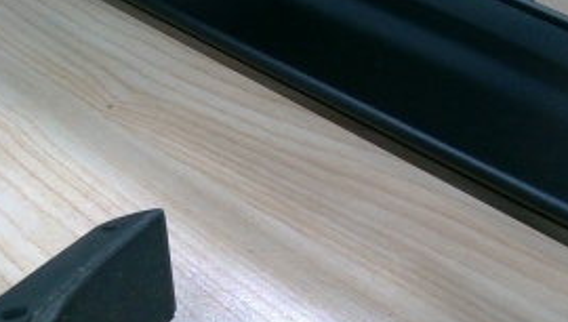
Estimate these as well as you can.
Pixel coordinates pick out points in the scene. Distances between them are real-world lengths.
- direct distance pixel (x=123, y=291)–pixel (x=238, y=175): 15.5 cm.
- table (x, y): (x=219, y=184)
